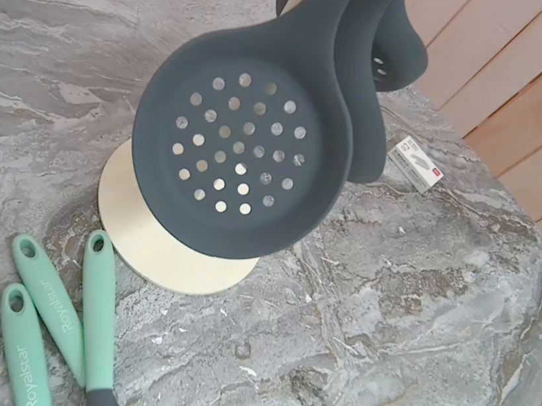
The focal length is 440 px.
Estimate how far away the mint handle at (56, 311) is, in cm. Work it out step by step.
True span ~ 9.2 cm
Edge pixels: (18, 234), (84, 367)
Apparent span = sqrt((84 - 18)**2 + (367 - 234)**2) = 148 px
Depth = focal length * true span / apparent span = 440 * 9.2 / 148 = 27.4 cm
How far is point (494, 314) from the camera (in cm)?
42.3
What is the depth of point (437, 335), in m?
0.385
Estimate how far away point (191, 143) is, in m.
0.222
